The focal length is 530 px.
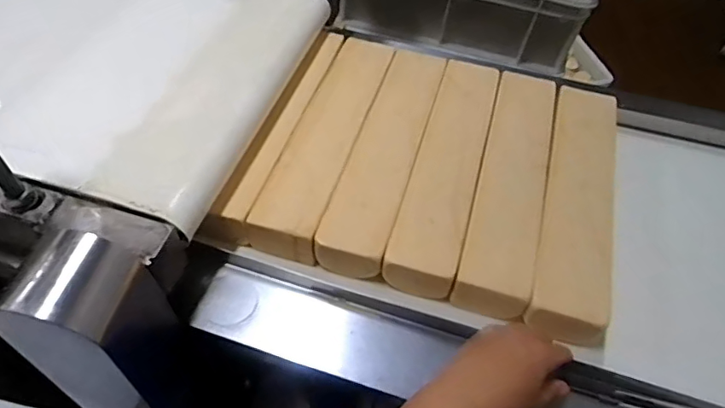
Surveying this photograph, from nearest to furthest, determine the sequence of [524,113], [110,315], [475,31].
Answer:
[110,315] < [524,113] < [475,31]

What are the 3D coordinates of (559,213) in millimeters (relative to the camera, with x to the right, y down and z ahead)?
(221, 11, 593)

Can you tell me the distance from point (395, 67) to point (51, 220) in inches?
18.98

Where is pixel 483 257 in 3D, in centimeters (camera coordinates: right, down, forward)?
(12.8, 5.7, 56.0)

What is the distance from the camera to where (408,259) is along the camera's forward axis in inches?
21.56

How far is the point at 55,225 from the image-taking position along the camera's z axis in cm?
49.0

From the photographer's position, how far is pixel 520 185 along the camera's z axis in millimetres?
618

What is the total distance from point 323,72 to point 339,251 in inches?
11.88

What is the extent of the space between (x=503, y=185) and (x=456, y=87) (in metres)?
0.174

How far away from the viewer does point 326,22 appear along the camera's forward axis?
0.780 metres

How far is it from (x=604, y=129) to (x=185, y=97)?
1.767 feet

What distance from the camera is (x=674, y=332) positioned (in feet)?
3.045

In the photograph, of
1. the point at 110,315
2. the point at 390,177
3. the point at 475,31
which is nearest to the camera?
the point at 110,315

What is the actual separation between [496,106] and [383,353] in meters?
0.360

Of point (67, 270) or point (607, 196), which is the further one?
point (607, 196)

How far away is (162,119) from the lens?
1.967 feet

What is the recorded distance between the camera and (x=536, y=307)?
53.5 centimetres

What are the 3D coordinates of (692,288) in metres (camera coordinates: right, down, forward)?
(0.561, 0.143, 0.898)

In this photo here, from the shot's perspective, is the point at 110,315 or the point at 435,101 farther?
the point at 435,101

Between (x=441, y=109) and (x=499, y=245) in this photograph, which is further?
(x=441, y=109)

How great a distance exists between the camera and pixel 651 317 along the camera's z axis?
946 mm

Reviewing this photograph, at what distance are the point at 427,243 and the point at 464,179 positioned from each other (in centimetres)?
10.6

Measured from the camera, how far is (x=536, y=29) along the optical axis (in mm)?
937
